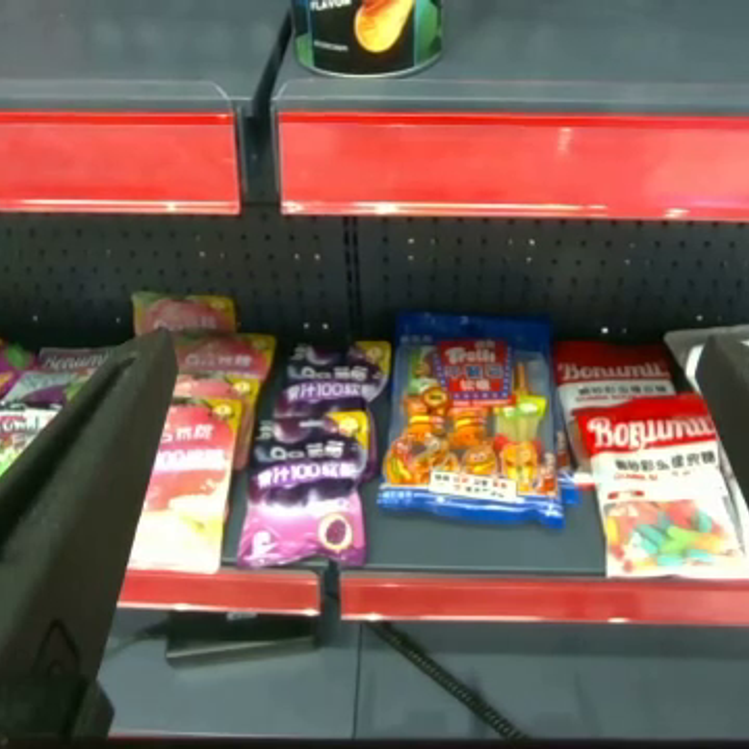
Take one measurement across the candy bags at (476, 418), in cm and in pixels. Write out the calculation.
Physical span ≈ 15.9 cm
Edges: (391, 413), (559, 424)
Apparent span = sqrt((559 - 391)^2 + (424 - 413)^2) = 168 px
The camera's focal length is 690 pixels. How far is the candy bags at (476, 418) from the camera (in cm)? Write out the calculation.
Distance = focal length * physical span / apparent span = 690 * 15.9 / 168 = 65.3 cm
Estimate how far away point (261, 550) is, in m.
0.58
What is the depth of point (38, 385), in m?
0.71
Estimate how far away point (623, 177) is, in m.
0.27
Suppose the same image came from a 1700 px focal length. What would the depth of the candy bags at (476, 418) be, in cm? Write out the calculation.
Distance = focal length * physical span / apparent span = 1700 * 15.9 / 168 = 160.9 cm
